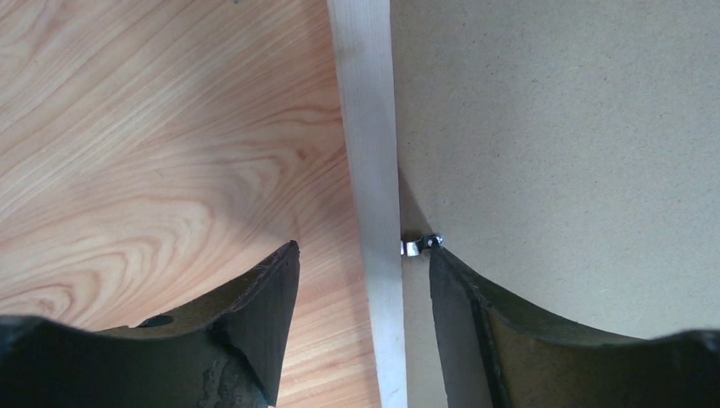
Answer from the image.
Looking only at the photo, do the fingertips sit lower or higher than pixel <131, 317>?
Higher

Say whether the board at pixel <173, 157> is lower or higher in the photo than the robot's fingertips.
Higher

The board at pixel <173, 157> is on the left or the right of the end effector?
Left

